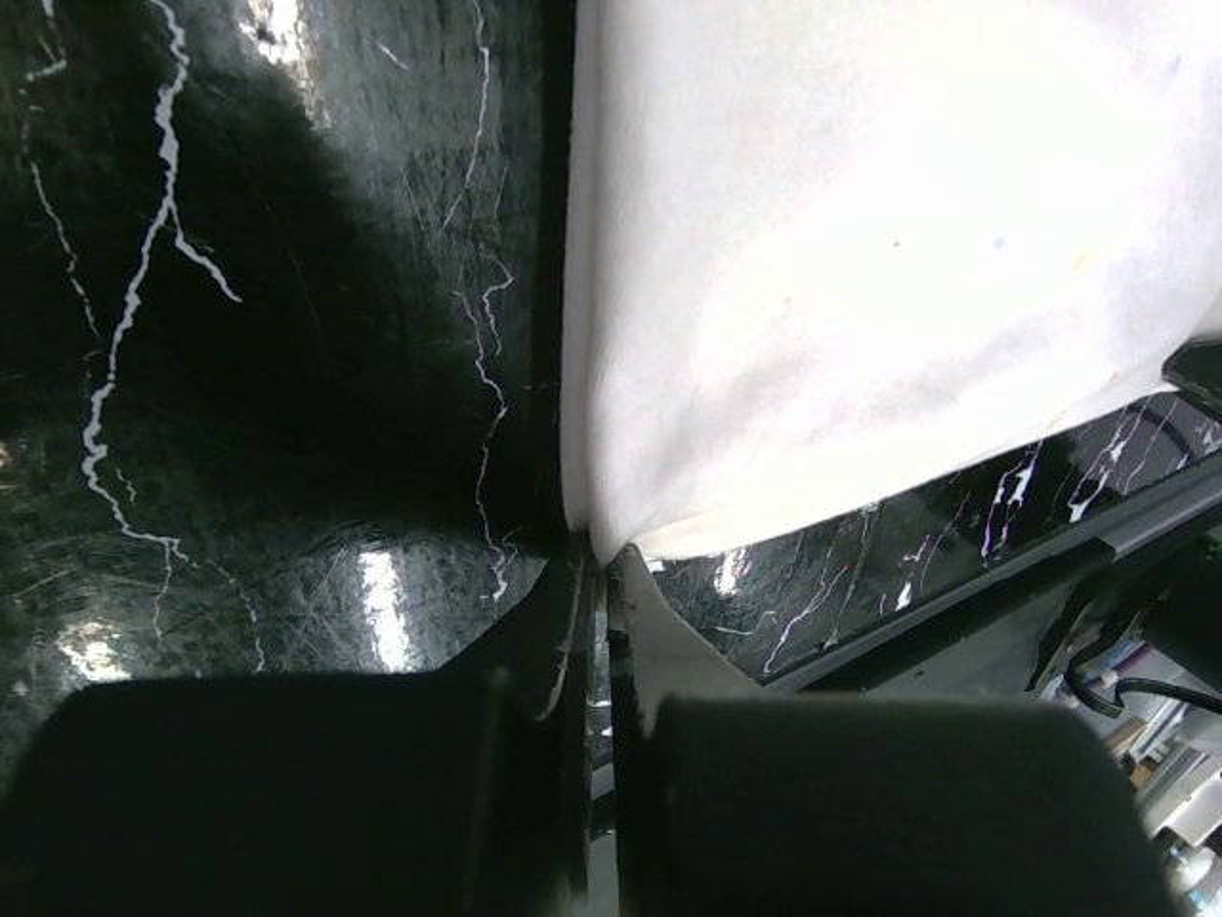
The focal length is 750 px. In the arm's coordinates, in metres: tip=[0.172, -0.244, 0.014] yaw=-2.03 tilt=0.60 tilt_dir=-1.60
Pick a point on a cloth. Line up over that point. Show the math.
Cloth: pixel (888, 239)
Spot straight below the gripper: (586, 541)
Error right in the image ~ 0.062 m
Error up in the image ~ 0.055 m
Image right, in the arm's axes = (cos(yaw), sin(yaw)) = (cos(-2.03), sin(-2.03)) = (-0.443, -0.896)
Image up, in the arm's axes = (-sin(yaw), cos(yaw)) = (0.896, -0.443)
Move = error right * image right + error up * image up = 0.062 * (-0.443, -0.896) + 0.055 * (0.896, -0.443) = (0.022, -0.080) m
Target = tip + move = (0.172, -0.244) + (0.022, -0.080) = (0.194, -0.324) m
Length of the move = sqrt(0.022**2 + (-0.080)**2) = 0.083 m
Lined up already (within 0.02 m)? 0.083 >= 0.02, so no
